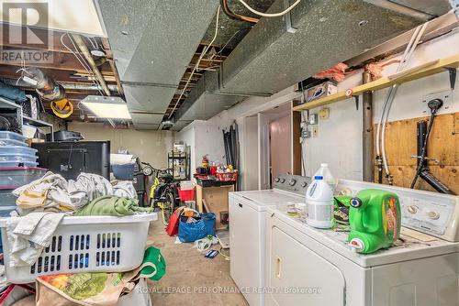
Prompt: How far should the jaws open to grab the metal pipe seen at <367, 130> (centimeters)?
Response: 6.1 cm, roughly.

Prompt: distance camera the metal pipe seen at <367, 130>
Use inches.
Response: It's roughly 67.8 in from the lens.

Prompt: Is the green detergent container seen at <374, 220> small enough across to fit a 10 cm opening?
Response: No.

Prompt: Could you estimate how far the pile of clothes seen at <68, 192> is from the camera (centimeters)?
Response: About 124.7 cm from the camera.

